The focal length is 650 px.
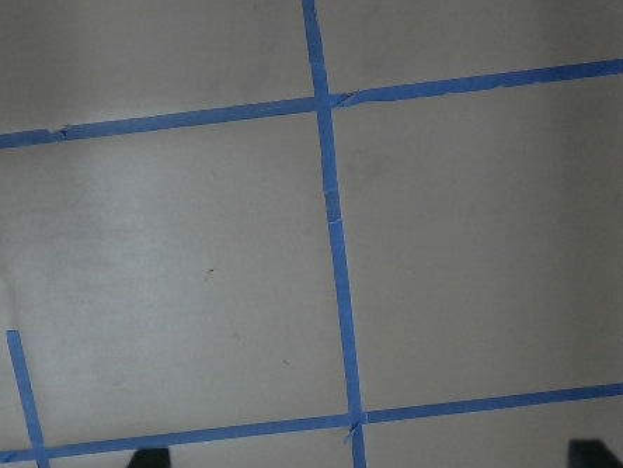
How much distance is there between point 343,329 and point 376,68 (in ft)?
0.629

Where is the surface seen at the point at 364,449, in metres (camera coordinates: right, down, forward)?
(0.041, 0.168, 0.510)

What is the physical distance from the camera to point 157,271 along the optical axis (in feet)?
1.566

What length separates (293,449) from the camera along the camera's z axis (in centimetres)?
51.0

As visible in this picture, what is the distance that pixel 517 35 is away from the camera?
43.8 cm

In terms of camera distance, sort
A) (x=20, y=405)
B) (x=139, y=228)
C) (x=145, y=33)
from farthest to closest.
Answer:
(x=20, y=405)
(x=139, y=228)
(x=145, y=33)

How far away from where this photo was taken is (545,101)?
0.448 m

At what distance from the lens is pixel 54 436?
50.8 centimetres

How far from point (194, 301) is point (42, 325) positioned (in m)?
0.114

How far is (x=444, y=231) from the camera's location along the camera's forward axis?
0.470 m

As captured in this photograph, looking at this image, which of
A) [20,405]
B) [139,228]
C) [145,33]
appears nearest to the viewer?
[145,33]

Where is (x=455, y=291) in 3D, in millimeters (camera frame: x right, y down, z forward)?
(107, 43, 480)

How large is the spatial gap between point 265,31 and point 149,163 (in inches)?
4.83

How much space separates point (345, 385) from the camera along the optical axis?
49.8cm

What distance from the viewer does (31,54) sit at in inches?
17.37

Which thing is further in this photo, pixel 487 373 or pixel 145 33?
pixel 487 373

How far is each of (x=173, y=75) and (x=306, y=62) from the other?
9.2 cm

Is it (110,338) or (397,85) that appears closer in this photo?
(397,85)

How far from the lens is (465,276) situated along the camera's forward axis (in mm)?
477

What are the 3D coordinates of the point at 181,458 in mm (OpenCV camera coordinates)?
(-101, 175, 513)

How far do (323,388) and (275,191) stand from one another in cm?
15.6

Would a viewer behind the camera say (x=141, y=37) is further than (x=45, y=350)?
No

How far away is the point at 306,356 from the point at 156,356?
0.371 feet
